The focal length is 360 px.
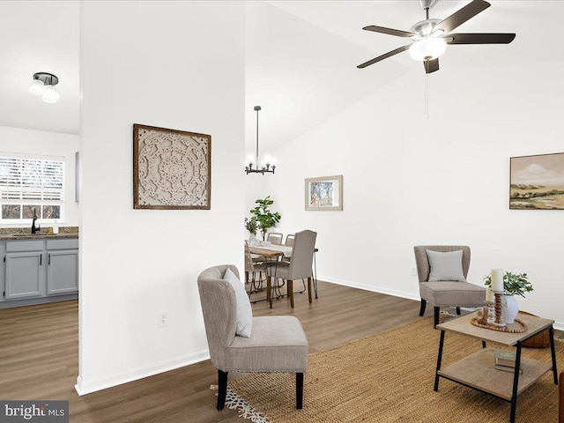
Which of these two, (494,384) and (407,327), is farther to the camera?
(407,327)

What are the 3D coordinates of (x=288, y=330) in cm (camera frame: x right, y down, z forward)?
(5, 83, 255)

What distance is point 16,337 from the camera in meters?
3.58

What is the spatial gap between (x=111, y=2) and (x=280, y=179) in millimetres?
5198

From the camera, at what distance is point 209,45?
3.12 m

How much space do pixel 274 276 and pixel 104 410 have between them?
2996 millimetres

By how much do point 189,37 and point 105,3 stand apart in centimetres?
65

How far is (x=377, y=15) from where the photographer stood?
3512 mm

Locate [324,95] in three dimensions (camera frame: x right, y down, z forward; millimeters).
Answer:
(661, -1793, 5602)

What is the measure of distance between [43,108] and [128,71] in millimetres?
2793

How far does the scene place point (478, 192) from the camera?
14.9 ft

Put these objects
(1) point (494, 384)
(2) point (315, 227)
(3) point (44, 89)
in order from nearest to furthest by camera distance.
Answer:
1. (1) point (494, 384)
2. (3) point (44, 89)
3. (2) point (315, 227)

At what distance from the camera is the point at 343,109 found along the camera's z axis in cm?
614

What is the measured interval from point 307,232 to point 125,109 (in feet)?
9.46

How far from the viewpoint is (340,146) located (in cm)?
627

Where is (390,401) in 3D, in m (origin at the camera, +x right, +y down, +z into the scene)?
(0.74, 1.29, 2.45)

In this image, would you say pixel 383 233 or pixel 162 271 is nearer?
pixel 162 271

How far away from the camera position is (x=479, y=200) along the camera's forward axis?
179 inches

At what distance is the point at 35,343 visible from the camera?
3.44m

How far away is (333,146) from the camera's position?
6391 mm

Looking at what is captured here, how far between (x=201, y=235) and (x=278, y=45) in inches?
97.4

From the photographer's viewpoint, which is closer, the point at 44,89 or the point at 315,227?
the point at 44,89

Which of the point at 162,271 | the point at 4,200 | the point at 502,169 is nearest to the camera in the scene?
the point at 162,271
